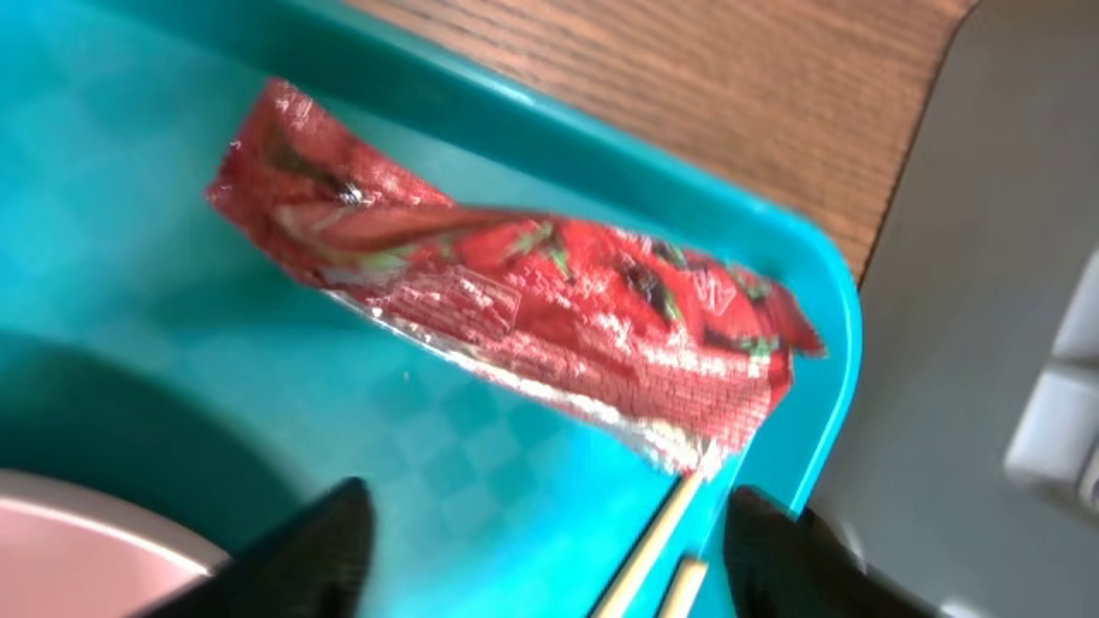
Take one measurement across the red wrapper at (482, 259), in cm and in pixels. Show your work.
Real size ≈ 12.7 cm
Edges: (237, 140), (777, 402)
Size in pixels = √((777 − 237)² + (402 − 140)²) = 600 px
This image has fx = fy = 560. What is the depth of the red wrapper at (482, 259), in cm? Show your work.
Depth = focal length × real size ÷ size in pixels = 560 × 12.7 ÷ 600 = 11.9 cm
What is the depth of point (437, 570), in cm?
14.8
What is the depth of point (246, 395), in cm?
12.0
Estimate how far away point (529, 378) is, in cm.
10.7
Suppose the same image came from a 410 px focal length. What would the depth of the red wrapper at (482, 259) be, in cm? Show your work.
Depth = focal length × real size ÷ size in pixels = 410 × 12.7 ÷ 600 = 8.7 cm
